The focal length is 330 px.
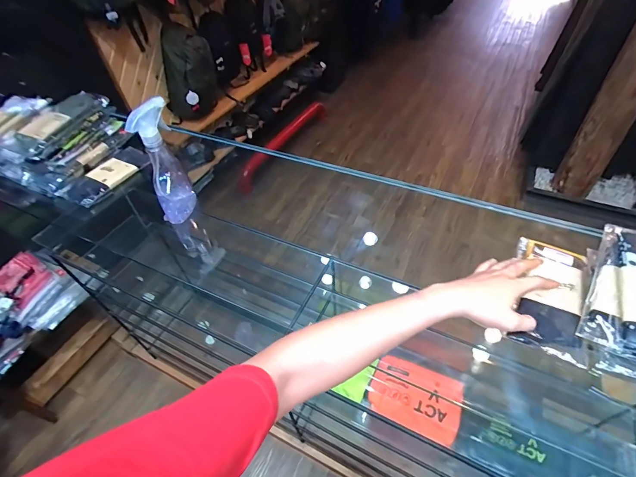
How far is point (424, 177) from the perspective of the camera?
255.8 centimetres

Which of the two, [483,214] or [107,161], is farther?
[483,214]

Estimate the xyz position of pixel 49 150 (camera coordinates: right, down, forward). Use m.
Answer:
(-0.539, -0.176, 0.672)

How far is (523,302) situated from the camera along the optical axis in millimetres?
492

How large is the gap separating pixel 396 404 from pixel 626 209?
2.142 metres

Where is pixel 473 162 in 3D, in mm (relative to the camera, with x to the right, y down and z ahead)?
(1227, -604, 2640)

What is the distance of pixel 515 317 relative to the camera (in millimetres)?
433

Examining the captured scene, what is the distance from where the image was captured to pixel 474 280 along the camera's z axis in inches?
18.19

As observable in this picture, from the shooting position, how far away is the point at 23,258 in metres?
1.294

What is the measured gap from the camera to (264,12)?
2.186 meters

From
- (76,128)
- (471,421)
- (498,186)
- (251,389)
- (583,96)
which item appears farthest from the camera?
(498,186)

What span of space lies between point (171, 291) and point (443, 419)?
1.294m

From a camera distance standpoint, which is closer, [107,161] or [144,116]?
[144,116]

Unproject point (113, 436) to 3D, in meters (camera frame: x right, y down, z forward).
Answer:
(-0.146, 0.141, 0.237)

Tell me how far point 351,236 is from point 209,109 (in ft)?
3.890

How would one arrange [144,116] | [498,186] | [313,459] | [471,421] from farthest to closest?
[498,186] > [313,459] > [471,421] > [144,116]

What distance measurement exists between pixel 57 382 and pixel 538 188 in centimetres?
295.6

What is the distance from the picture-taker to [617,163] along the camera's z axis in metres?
2.100

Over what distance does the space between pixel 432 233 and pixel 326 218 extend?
70.9cm

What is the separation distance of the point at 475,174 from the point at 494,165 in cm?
17.8

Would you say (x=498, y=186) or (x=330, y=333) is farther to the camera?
(x=498, y=186)

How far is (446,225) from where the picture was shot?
7.264ft

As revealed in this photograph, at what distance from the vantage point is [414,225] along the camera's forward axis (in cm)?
220.0
